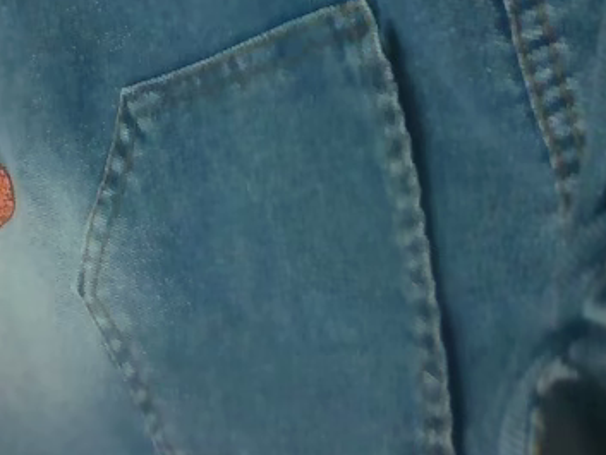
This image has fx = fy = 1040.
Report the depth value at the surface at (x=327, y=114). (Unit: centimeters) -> 23.0 cm
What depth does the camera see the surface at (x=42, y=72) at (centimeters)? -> 30.9 cm
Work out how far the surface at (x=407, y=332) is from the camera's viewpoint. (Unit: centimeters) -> 22.3 cm
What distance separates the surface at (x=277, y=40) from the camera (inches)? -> 9.3 in
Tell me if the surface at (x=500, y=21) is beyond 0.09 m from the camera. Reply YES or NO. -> YES
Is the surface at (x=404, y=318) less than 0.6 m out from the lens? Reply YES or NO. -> YES
